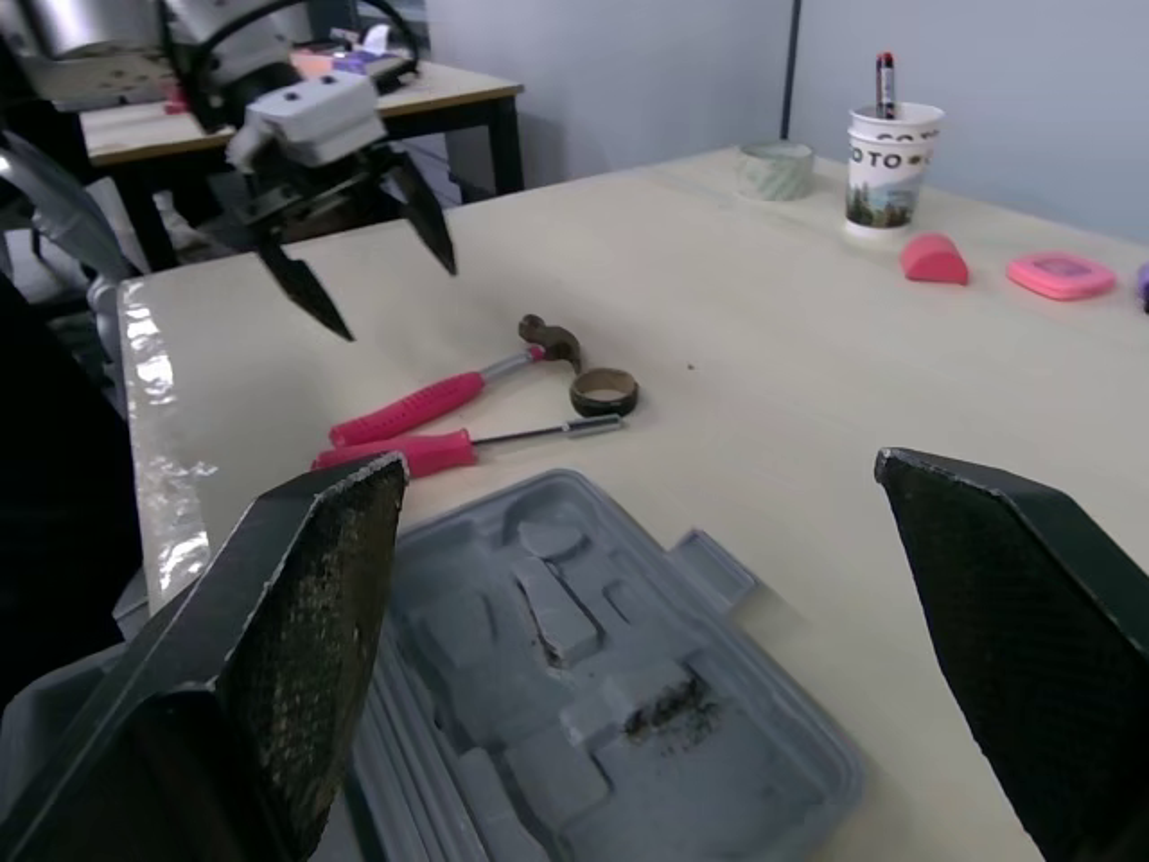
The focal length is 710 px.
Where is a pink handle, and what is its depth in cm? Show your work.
Location: (444, 395)
Edge pixels: (332, 445), (483, 381)
Span in pixels = √((483 - 332)² + (445 - 381)²) = 164 px
Physical span ≈ 9.6 cm
Depth = focal length · physical span / span in pixels = 710 · 9.6 / 164 = 41.6 cm
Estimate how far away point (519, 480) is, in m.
0.373
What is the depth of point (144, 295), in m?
0.638
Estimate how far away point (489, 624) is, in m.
0.295
